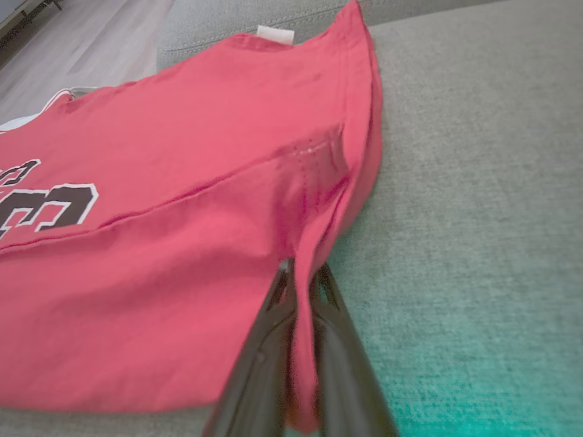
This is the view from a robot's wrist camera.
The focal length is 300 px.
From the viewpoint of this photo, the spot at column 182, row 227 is 11.8 centimetres away.
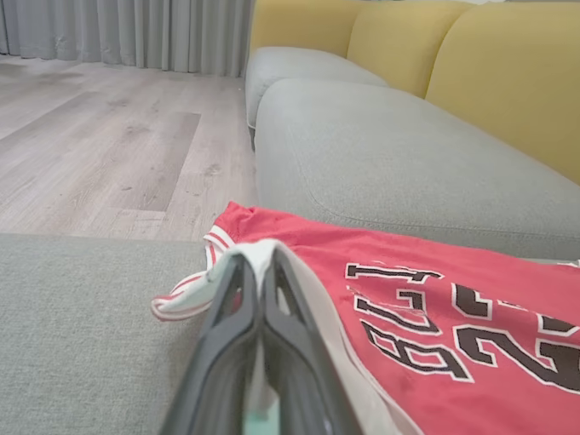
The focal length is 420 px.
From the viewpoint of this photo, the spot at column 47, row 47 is 323.8 centimetres away.
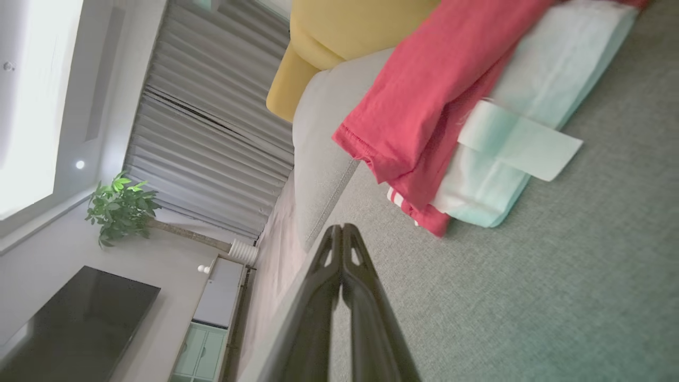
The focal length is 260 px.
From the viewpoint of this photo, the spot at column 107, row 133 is 323.4 centimetres away.
